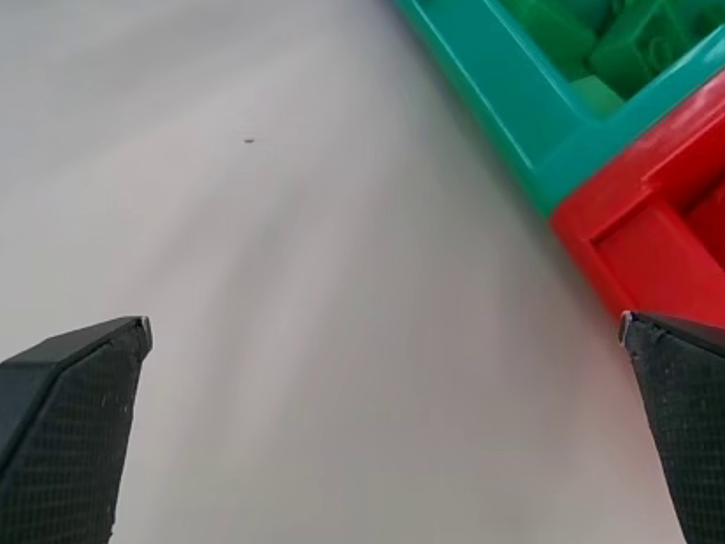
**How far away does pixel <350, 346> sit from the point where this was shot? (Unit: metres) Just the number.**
0.198

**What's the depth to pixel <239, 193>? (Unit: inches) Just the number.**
9.1

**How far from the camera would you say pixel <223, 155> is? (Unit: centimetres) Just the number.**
24.1

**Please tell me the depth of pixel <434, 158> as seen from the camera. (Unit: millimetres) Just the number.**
251

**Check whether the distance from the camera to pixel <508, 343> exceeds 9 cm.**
yes

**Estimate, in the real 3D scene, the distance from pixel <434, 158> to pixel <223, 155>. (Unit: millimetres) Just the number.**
75

